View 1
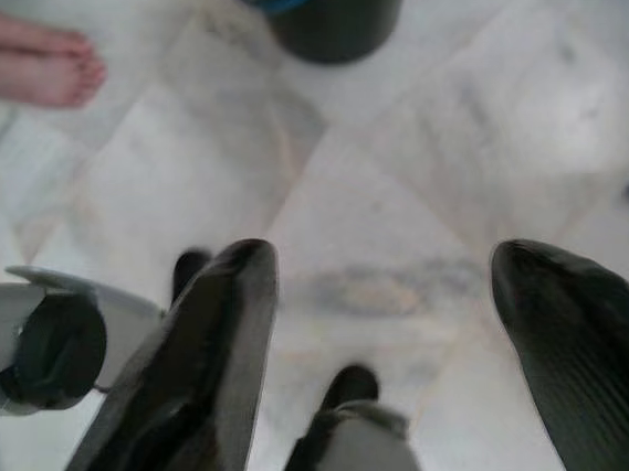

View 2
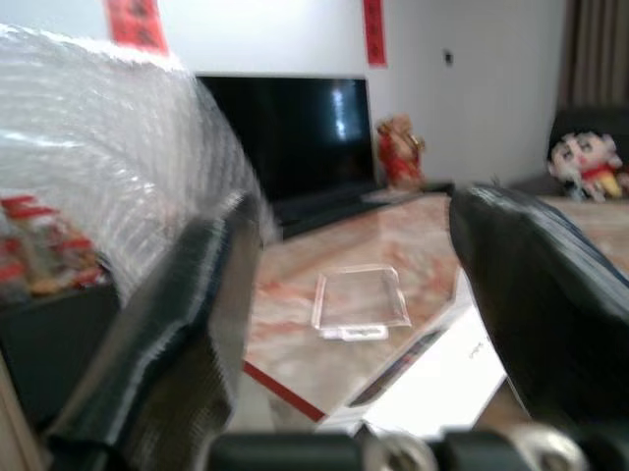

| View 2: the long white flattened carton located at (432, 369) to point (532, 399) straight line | 0.253 meters |
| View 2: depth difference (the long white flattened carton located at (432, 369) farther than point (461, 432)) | 0.255 meters |
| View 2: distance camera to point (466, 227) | 0.090 meters |
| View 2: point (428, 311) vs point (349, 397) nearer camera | point (349, 397) |
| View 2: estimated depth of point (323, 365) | 0.392 meters |
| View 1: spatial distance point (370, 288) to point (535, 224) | 0.279 meters |
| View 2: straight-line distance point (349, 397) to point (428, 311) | 0.182 meters |
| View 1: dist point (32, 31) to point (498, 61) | 0.831 meters |
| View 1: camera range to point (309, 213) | 0.732 meters |
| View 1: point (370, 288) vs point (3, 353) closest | point (3, 353) |
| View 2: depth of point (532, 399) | 0.073 meters |
